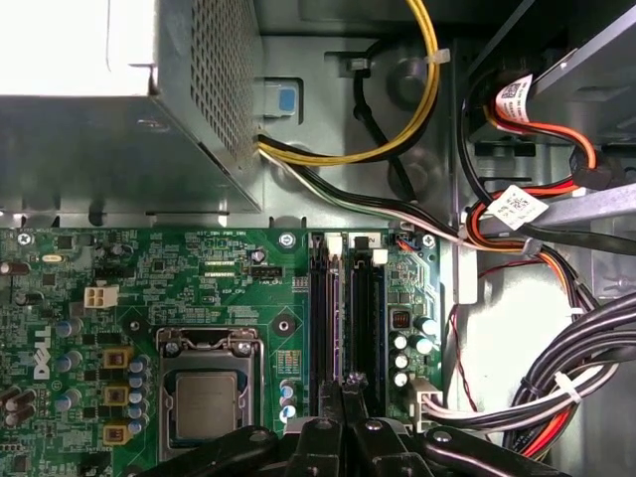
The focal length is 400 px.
Find the depth of the power supply box at (110, 119). (in inches) Digits only.
2.8
Find the depth of the processor socket at (207, 402). (in inches) Digits only.
7.6
Find the depth of the point at (542, 366). (in inches) Digits only.
6.3
